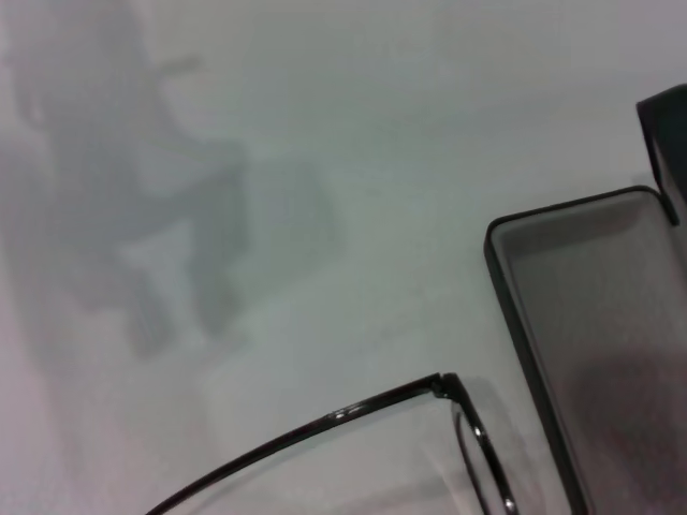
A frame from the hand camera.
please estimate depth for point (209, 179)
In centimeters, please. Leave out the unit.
25.5
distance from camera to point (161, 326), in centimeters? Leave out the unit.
23.4
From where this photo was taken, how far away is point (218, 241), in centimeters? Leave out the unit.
24.5
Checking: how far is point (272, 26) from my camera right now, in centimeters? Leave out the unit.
28.3
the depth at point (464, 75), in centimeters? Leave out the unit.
26.9
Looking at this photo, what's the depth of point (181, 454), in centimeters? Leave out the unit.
21.7
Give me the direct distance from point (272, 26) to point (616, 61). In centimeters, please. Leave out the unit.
14.5
